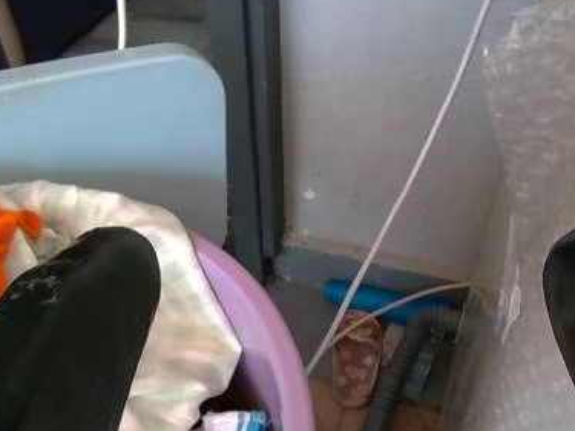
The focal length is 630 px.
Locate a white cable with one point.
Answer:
(423,152)

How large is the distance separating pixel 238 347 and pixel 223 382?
0.023 meters

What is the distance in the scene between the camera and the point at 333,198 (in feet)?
3.143

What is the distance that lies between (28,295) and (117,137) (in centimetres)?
36.7

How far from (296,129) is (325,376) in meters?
0.377

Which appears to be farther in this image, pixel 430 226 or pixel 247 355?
pixel 430 226

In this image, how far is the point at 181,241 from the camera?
1.146 ft

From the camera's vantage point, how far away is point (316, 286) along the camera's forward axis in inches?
41.23

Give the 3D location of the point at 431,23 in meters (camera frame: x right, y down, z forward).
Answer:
(0.173, -0.230, 0.747)

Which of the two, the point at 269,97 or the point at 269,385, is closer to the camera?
the point at 269,385

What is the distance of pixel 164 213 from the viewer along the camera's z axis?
363mm

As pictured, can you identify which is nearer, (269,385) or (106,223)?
(269,385)

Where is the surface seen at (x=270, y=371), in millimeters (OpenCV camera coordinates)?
(-8, 76, 301)

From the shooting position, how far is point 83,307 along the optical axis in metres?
0.077

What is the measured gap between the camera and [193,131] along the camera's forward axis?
0.446 m

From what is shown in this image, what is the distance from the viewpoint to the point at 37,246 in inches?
13.49

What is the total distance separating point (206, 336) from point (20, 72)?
7.97 inches

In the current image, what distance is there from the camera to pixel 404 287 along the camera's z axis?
3.303 feet
